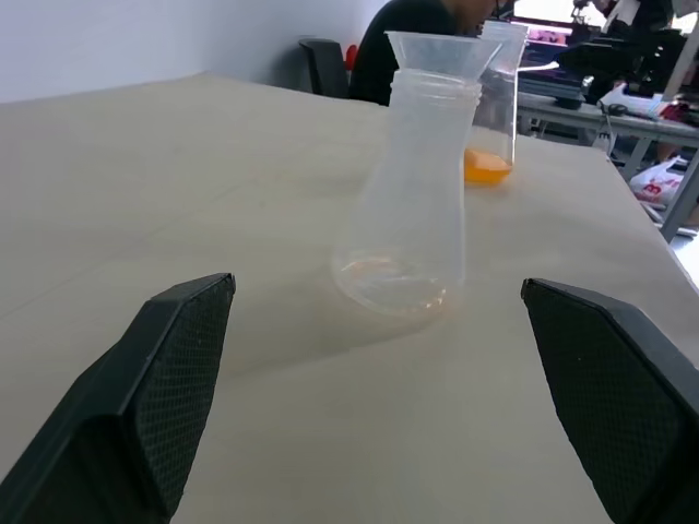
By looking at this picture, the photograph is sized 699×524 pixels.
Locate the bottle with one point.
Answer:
[404, 217]

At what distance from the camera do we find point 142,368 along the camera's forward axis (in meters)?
0.06

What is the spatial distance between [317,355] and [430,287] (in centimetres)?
8.5

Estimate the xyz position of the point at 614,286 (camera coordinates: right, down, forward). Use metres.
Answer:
(0.201, 0.018, 0.323)

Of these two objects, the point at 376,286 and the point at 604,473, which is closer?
the point at 604,473

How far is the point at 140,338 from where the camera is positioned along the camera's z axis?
66 mm

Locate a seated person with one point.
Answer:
[424, 14]

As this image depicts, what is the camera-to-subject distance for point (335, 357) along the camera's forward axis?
8.45 inches

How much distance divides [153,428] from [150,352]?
11mm

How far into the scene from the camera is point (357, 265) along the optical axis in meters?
0.26

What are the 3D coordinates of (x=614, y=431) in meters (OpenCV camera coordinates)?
(0.042, 0.027, 0.067)

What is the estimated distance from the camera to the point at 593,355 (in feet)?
0.24

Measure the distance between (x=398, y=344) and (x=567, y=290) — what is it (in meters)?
0.15

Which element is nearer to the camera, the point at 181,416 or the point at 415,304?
the point at 181,416

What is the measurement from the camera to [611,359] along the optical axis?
70 mm

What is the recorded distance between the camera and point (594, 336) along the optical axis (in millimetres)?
74

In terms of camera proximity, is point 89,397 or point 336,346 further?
point 336,346

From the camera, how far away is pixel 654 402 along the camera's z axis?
61 millimetres

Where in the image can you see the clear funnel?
[438,52]
